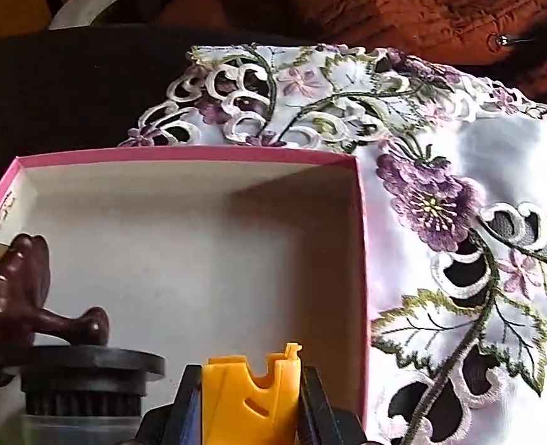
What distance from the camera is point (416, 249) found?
180 millimetres

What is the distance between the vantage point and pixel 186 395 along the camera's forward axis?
0.305ft

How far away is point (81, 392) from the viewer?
3.65 inches

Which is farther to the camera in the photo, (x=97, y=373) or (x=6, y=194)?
(x=6, y=194)

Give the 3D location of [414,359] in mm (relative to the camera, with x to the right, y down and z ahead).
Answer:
(61, 57, 151)

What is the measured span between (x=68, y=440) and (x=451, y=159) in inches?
9.40

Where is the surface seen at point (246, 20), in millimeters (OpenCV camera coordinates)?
(-35, -302, 523)

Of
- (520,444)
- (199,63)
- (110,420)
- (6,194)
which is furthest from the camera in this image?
(199,63)

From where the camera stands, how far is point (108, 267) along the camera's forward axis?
6.78 inches

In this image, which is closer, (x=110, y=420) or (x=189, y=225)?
(x=110, y=420)

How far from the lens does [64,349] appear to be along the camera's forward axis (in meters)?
0.09

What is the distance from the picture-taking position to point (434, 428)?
132 millimetres

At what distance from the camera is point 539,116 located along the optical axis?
0.26 metres

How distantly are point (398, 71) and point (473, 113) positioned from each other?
0.06 m

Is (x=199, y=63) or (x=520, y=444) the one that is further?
(x=199, y=63)

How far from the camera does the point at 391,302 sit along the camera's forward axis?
6.39 inches

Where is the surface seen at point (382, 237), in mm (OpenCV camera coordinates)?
(52, 6, 182)

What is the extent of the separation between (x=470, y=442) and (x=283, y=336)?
91 millimetres

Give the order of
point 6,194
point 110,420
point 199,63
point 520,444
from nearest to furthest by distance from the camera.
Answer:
point 110,420 < point 520,444 < point 6,194 < point 199,63

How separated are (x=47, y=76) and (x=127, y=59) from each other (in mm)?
86

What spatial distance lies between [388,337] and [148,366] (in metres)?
0.10

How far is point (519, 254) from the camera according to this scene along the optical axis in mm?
175

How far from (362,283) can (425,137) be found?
0.14m
